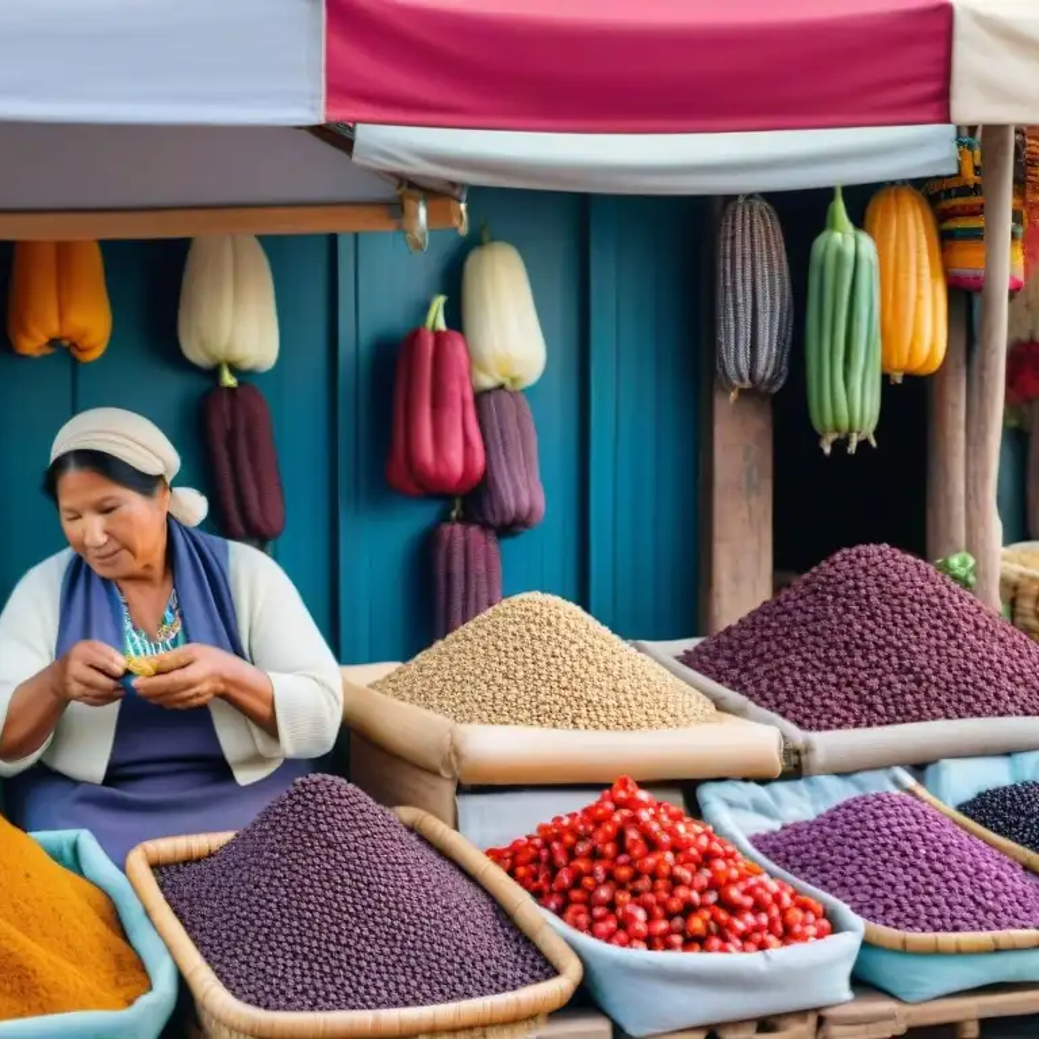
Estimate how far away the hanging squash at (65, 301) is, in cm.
401.6
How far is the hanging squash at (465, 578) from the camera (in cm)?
441.8
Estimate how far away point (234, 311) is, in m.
4.156
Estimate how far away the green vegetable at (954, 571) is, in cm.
332.0
